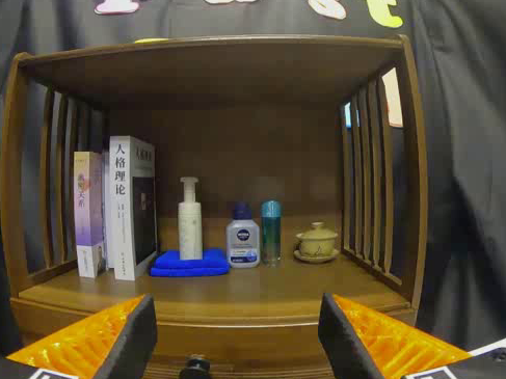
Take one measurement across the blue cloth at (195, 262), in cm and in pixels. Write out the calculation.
True size ≈ 12.6 cm
Edge pixels: (153, 265), (226, 260)
Apparent size = √((226 - 153)² + (265 - 260)²) = 73 px
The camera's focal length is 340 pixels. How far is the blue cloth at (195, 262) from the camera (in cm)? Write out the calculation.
Depth = focal length × true size / apparent size = 340 × 12.6 / 73 = 58.7 cm
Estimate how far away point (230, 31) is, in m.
1.201
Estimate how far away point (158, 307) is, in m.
0.402
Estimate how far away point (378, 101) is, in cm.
50.9
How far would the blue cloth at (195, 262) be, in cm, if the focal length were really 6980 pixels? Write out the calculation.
Depth = focal length × true size / apparent size = 6980 × 12.6 / 73 = 1204.8 cm
